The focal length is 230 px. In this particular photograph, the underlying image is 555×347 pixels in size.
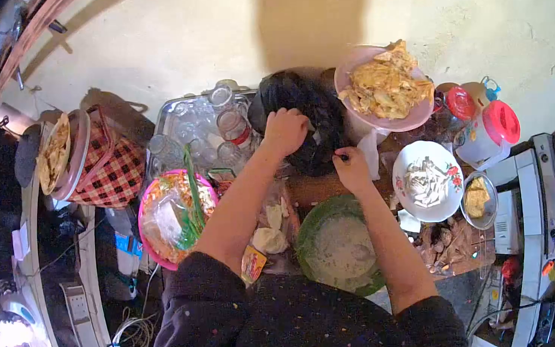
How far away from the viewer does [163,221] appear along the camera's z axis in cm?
50.3

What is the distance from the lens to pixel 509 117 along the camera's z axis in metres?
0.352

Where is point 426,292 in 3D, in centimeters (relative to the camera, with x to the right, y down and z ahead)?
(23.2, 19.2, 27.7)

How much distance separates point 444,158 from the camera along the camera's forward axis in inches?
19.72

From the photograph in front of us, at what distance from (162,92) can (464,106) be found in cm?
96.0

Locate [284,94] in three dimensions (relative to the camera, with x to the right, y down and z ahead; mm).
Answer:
(13, -199, 563)

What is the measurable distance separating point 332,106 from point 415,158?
255 millimetres

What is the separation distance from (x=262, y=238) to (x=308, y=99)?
1.198ft

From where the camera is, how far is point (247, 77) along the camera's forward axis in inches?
25.28

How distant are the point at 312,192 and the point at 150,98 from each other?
66.1 cm

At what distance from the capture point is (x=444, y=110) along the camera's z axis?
1.771 ft

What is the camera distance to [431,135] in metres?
0.583

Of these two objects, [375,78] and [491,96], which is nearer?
[375,78]

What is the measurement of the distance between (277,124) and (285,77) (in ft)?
0.596

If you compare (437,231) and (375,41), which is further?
(437,231)

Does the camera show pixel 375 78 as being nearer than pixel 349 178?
Yes

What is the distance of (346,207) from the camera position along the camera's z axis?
1.858 ft

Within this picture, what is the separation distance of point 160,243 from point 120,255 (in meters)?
0.867

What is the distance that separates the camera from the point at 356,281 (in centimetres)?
49.3

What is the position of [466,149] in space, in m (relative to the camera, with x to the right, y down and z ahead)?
(0.540, -0.080, 0.501)

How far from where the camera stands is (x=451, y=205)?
462mm
